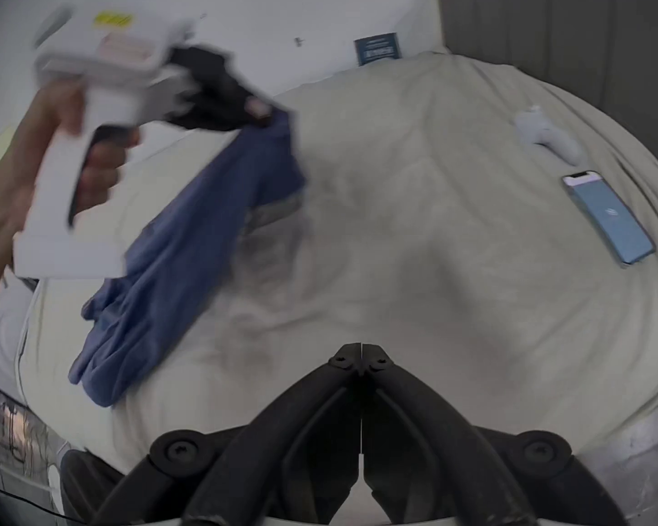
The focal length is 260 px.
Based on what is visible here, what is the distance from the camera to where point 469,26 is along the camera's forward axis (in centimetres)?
46.4

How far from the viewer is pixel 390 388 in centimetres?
7.6

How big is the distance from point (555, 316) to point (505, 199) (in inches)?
5.64

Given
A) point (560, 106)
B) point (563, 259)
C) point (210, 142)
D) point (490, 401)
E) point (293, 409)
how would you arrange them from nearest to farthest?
point (293, 409), point (490, 401), point (563, 259), point (560, 106), point (210, 142)

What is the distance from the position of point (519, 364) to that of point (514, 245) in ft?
0.379

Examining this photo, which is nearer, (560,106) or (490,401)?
(490,401)

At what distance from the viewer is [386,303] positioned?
224 mm

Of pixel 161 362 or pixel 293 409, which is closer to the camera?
pixel 293 409

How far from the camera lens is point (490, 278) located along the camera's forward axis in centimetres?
19.9

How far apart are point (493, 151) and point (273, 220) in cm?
31.5

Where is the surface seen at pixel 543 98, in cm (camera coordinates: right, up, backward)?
(37.6, 28.6, -28.4)

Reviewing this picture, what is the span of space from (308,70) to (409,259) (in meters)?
1.024

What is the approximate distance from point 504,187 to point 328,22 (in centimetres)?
99.4

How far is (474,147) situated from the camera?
11.67 inches

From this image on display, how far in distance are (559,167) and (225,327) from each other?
0.453 m

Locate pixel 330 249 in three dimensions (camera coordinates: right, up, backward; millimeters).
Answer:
(1, 14, -280)

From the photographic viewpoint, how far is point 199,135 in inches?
31.81

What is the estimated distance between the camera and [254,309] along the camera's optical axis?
267 mm

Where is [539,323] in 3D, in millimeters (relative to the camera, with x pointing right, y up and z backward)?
(168, -54, -160)

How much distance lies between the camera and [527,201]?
8.82 inches

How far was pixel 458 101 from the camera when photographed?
1.237 ft

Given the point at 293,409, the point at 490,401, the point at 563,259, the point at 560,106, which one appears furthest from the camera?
the point at 560,106

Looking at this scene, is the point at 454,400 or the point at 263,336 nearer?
the point at 454,400
